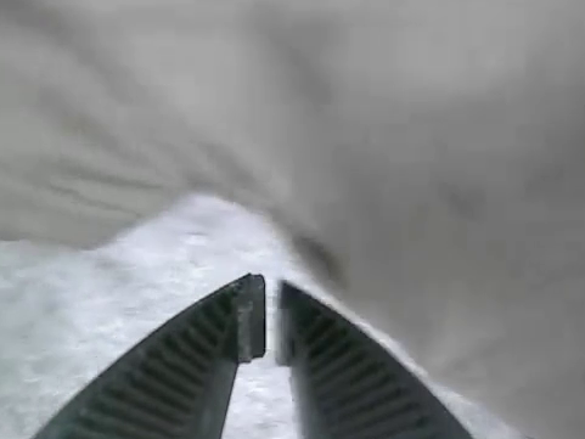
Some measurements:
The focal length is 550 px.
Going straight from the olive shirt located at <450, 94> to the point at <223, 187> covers 2.6 inches.
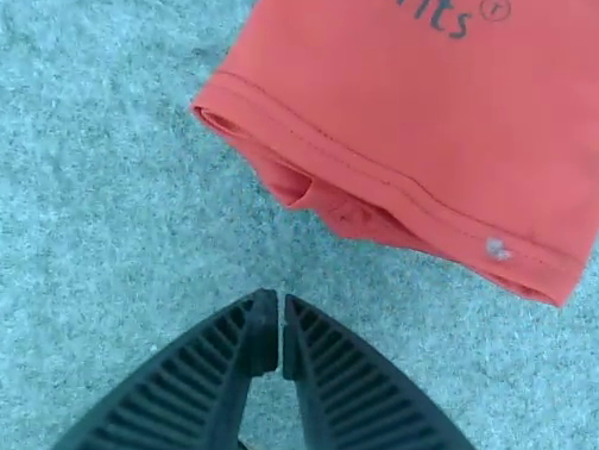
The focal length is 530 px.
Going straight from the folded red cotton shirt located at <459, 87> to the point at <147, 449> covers 6.4 inches.
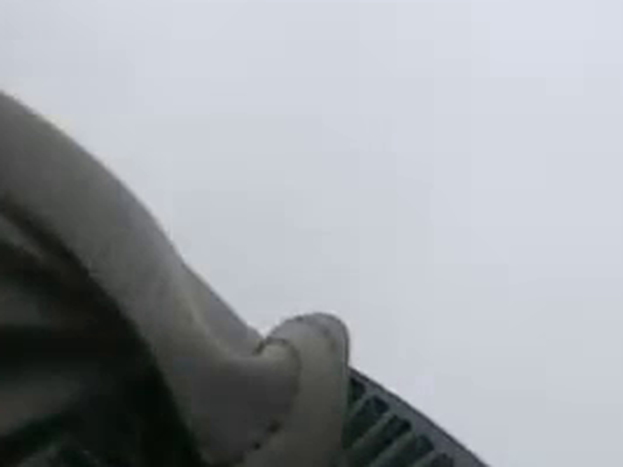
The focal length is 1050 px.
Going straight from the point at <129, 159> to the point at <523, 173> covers 8.2 inches.
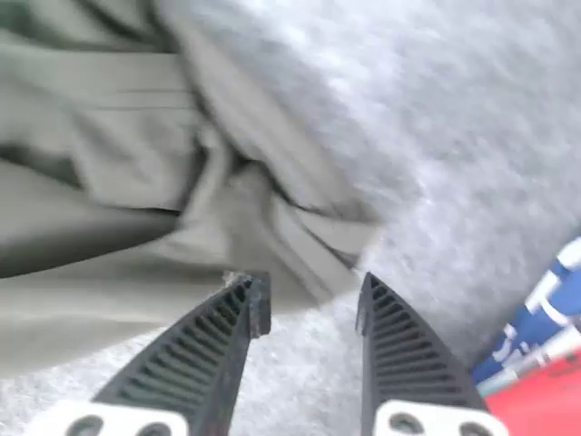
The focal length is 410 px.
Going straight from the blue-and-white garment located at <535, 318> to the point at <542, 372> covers 1.2 inches.
